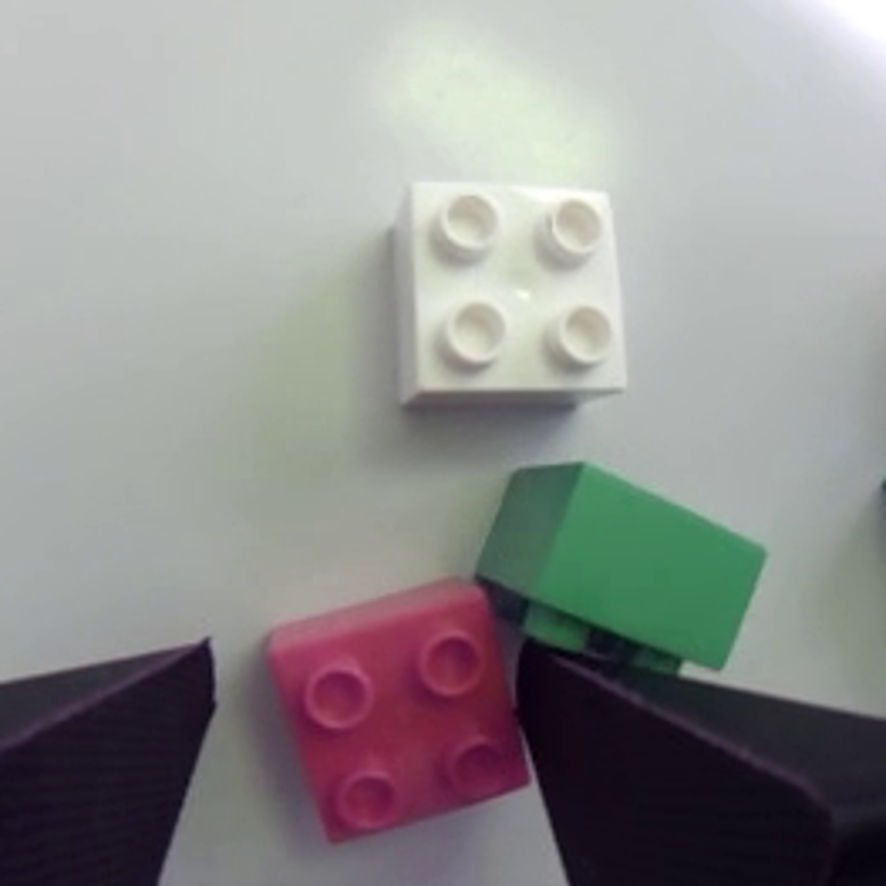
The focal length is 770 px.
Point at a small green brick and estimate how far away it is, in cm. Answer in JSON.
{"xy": [608, 554], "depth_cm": 9.4}
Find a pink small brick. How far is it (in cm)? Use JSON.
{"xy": [389, 672], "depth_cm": 10.2}
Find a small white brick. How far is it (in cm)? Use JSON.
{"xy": [510, 314], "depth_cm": 10.5}
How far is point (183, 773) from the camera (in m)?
0.099
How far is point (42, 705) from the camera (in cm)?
6.8
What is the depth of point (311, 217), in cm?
12.2
